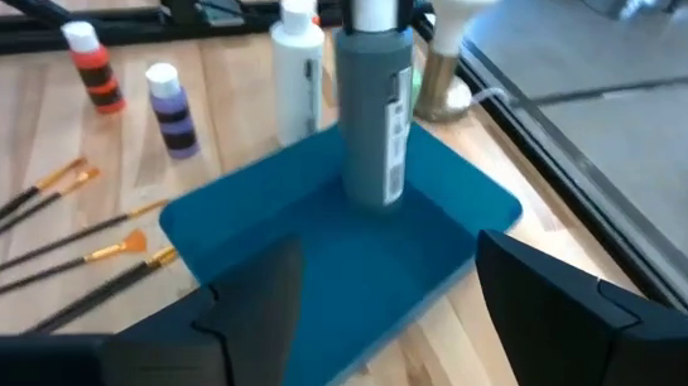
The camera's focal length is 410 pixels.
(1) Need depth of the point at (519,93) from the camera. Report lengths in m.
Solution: Depth: 2.074m.
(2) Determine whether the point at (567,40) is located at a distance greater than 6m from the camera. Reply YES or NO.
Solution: NO.
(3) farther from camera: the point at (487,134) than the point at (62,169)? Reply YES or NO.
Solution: YES.
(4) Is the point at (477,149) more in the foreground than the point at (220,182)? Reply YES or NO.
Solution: NO.
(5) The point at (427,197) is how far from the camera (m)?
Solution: Approximately 0.438m.
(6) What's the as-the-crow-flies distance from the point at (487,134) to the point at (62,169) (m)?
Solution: ~0.481m
